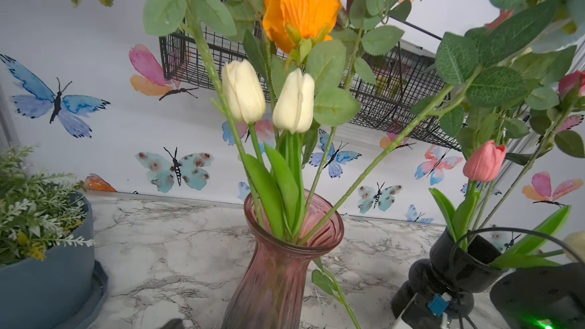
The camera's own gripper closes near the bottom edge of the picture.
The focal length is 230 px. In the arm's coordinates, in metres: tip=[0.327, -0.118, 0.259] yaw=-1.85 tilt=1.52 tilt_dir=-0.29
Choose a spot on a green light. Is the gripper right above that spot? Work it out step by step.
Green light: pixel (547, 327)
Spot straight below the gripper: below the picture
Offset right in the picture ≈ 0.177 m
Offset up in the picture ≈ 0.034 m
Picture right, in the arm's axes = (cos(yaw), sin(yaw)) = (cos(-1.85), sin(-1.85)) = (-0.276, -0.961)
Picture up, in the arm's axes = (-sin(yaw), cos(yaw)) = (0.961, -0.276)
Move = offset right × picture right + offset up × picture up = 0.177 × (-0.276, -0.961) + 0.034 × (0.961, -0.276) = (-0.016, -0.179) m
Goal = tip + move = (0.327, -0.118) + (-0.016, -0.179) = (0.311, -0.297) m
Distance to move = √((-0.016)² + (-0.179)²) = 0.180 m
Lined up (within 0.02 m)? 0.180 ≥ 0.02, so no
